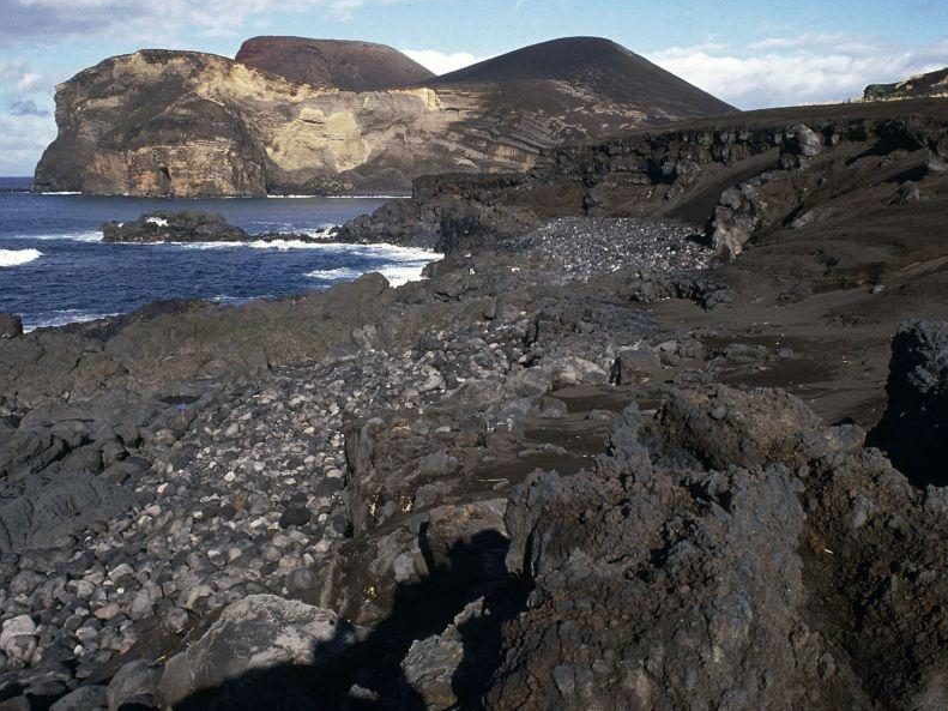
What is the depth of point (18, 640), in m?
6.281
